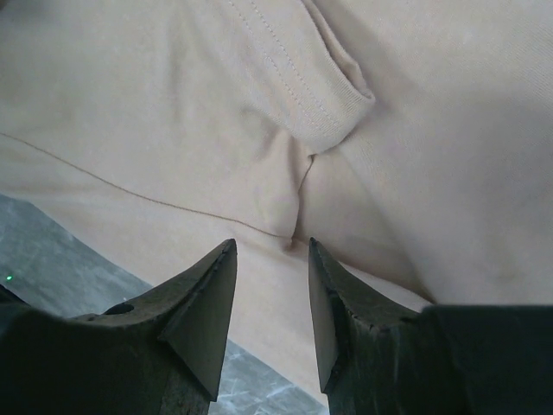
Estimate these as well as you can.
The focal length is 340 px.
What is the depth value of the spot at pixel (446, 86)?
13.7 centimeters
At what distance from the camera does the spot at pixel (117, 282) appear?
24.8 centimeters
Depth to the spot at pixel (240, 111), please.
17.0 centimeters
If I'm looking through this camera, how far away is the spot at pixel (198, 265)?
11.2 centimeters
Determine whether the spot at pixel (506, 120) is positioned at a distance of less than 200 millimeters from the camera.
Yes
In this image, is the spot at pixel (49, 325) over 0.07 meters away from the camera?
No
